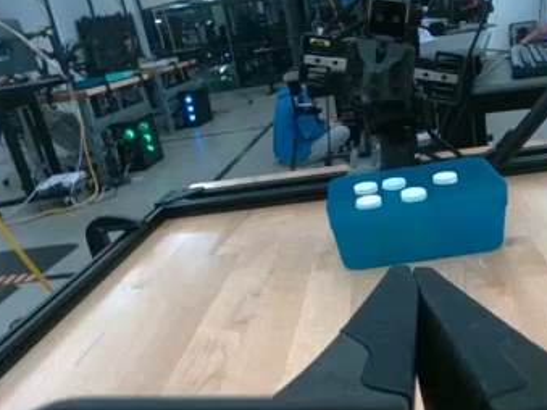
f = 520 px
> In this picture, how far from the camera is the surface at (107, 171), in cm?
Estimated at 469.3 centimetres.
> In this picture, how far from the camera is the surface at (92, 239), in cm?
Estimated at 76.5 centimetres.
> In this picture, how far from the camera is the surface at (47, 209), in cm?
Estimated at 444.7 centimetres.
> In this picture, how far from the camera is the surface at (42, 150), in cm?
Estimated at 451.4 centimetres.
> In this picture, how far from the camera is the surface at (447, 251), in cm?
Estimated at 50.9 centimetres.
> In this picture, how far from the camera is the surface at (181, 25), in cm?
Estimated at 528.9 centimetres.
